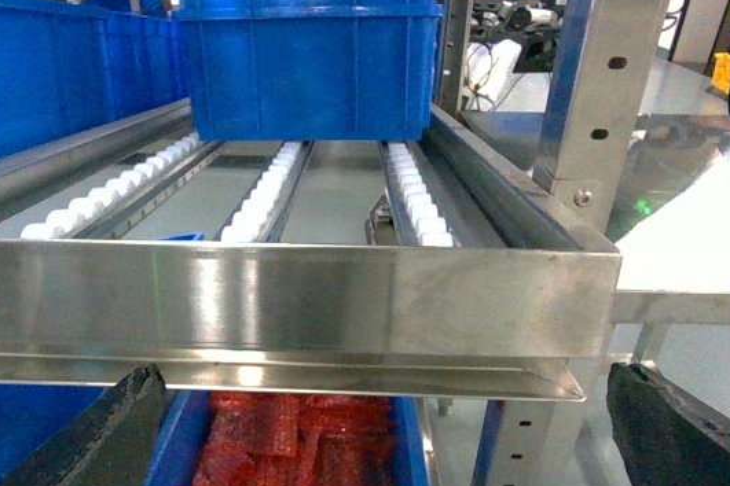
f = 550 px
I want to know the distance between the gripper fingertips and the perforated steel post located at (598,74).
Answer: 37.4 cm
